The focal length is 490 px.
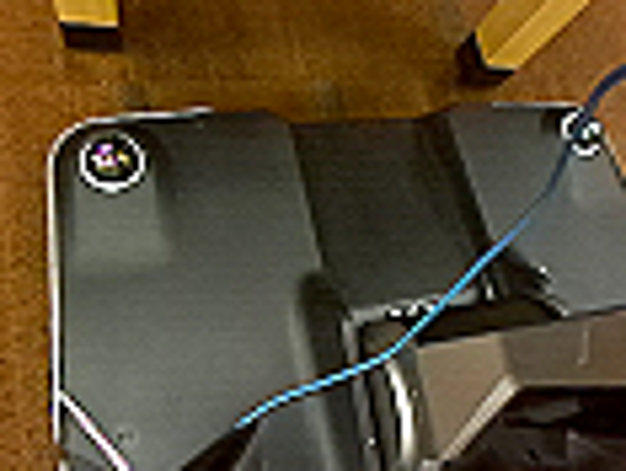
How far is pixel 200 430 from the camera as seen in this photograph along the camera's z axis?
38.0 centimetres

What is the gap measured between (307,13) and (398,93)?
0.22 metres

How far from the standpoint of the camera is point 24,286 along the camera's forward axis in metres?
0.66

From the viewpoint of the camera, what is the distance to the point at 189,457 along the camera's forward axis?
14.71 inches

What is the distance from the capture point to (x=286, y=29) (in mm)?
875

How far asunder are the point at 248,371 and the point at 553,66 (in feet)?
3.17

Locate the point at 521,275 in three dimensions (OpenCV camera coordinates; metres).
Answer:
(0.221, 0.043, 0.507)

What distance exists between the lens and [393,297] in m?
0.48

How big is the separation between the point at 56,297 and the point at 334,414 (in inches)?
9.58

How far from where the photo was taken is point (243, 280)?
429mm

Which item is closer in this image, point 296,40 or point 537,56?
point 296,40

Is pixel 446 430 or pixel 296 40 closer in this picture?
pixel 446 430

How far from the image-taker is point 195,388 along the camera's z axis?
1.285ft

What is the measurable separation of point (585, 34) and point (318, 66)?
658mm

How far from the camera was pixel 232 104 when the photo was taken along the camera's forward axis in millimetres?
807

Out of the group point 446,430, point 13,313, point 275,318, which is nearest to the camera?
point 446,430

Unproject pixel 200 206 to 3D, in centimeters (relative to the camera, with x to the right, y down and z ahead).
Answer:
(-10.3, -2.7, 45.1)

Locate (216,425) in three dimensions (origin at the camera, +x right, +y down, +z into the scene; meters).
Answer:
(-0.075, 0.149, 0.383)

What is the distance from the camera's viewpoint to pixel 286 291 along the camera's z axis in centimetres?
42.9

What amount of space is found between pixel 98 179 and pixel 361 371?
0.914 ft

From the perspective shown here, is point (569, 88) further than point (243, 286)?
Yes

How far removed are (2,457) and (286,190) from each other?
19.56 inches

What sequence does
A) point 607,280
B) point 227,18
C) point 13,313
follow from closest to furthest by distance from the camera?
point 607,280
point 13,313
point 227,18
